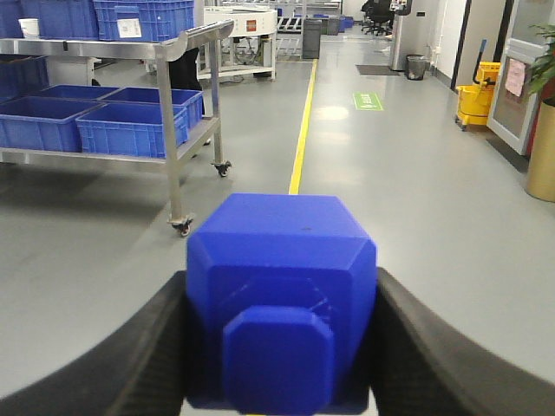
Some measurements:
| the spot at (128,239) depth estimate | 2.012 meters |
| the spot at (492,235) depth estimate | 2.147 meters |
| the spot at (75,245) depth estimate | 1.956 meters |
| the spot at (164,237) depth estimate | 2.045 meters |
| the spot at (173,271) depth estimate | 1.805 meters |
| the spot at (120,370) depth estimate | 0.072 meters |
